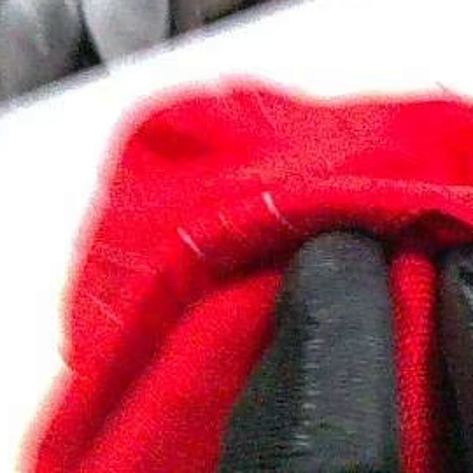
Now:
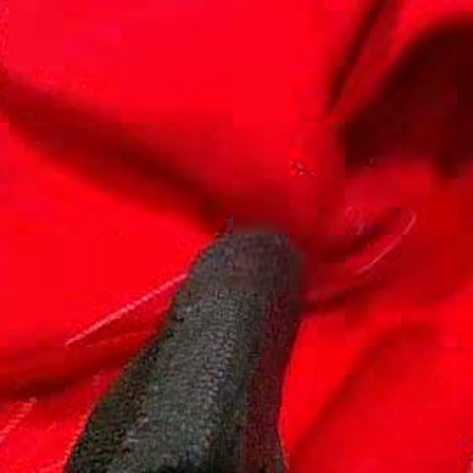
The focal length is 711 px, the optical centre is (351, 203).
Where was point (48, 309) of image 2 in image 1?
out of view
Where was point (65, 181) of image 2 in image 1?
out of view
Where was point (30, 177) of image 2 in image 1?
out of view
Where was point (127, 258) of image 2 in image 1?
out of view
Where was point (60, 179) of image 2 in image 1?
out of view
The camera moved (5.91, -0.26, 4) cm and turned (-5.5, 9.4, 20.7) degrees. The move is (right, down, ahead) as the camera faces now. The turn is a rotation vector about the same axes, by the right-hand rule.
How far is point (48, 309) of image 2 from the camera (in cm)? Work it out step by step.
In image 1: out of view, so can't triangulate
Estimated depth ~ 11.4 cm
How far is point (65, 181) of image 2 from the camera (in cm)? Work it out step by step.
In image 1: out of view, so can't triangulate
Estimated depth ~ 12.1 cm
